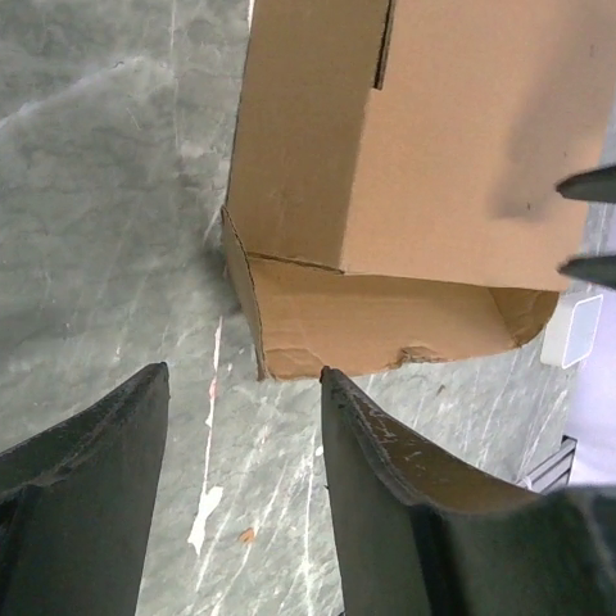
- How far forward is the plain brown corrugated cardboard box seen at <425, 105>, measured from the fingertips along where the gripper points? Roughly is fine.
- 4 inches
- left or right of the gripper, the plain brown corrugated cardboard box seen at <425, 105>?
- Right
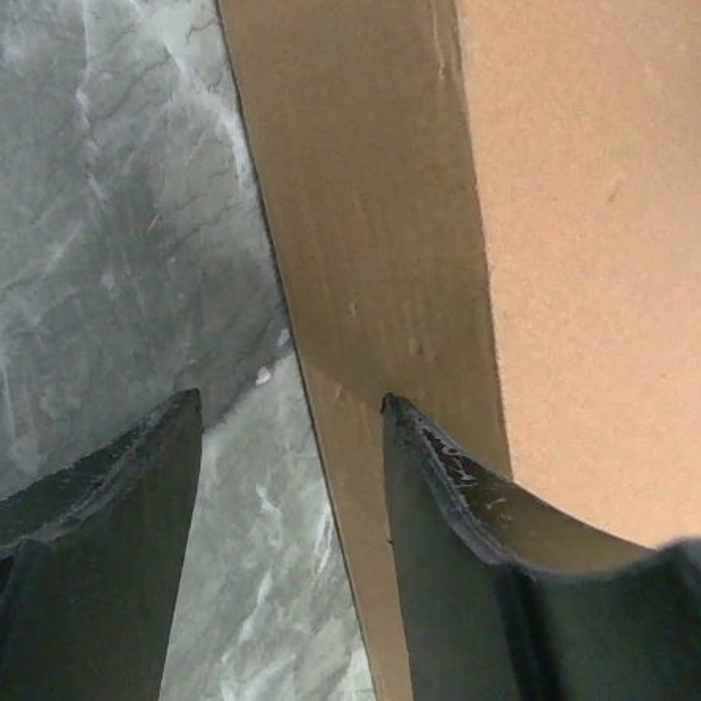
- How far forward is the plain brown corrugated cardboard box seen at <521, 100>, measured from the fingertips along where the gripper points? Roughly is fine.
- 1 inch
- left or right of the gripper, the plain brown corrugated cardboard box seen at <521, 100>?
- Right
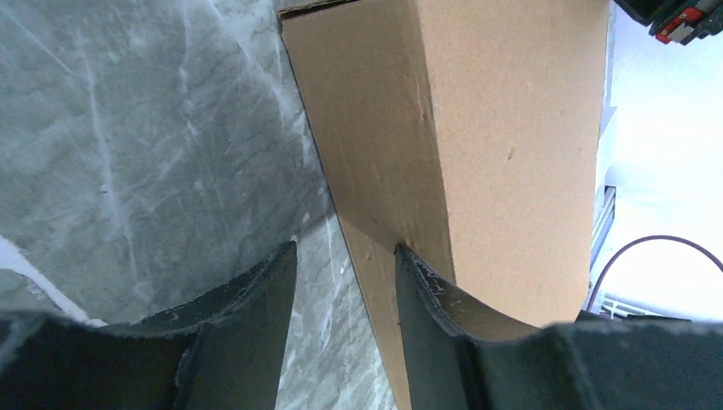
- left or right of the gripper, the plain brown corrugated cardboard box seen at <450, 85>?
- Right
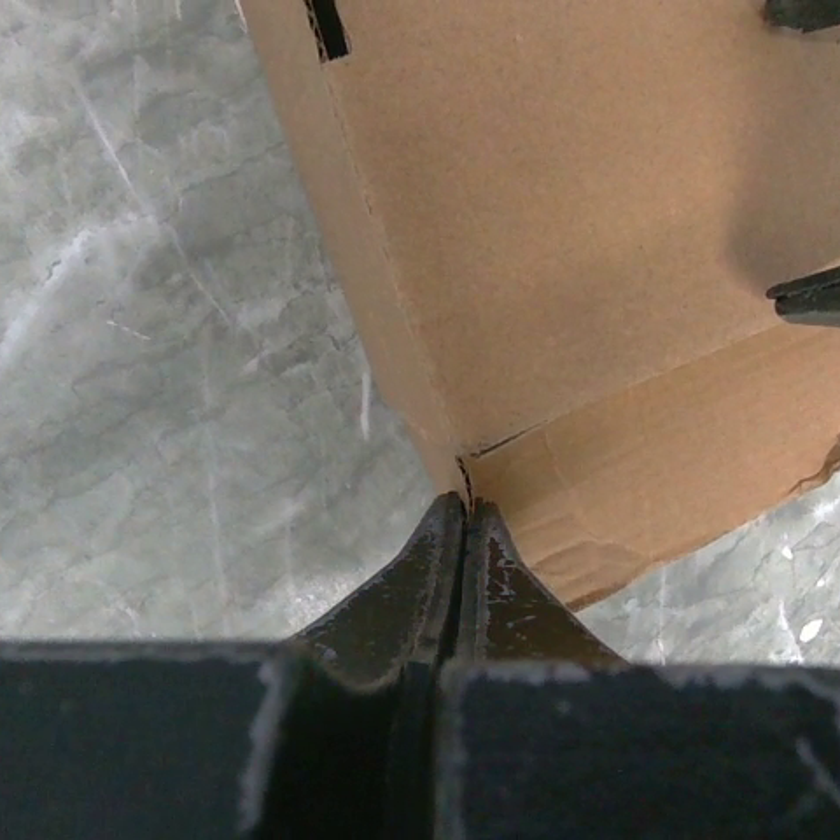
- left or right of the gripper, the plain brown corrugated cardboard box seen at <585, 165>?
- Right
